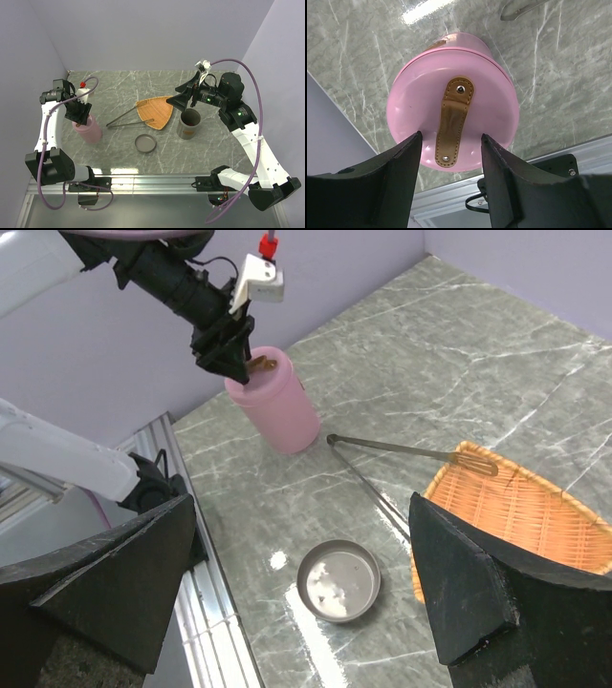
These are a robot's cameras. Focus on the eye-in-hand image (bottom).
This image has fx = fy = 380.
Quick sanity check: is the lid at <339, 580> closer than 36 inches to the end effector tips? Yes.
